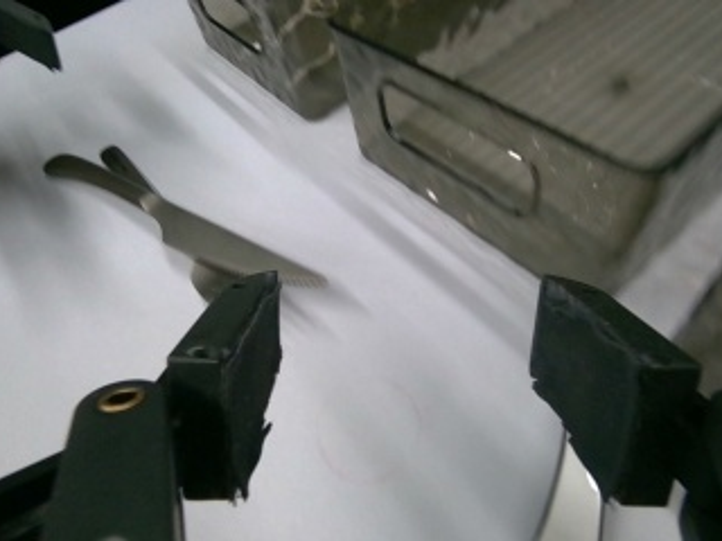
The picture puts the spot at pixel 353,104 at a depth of 23.9cm.
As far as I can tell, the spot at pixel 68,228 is 28.0cm from the camera.
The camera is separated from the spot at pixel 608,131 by 24.8cm.
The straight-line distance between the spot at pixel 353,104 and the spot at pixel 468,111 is 8.3cm.
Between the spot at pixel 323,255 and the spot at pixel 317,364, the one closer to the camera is the spot at pixel 317,364.
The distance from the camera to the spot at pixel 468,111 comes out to 17.1cm.
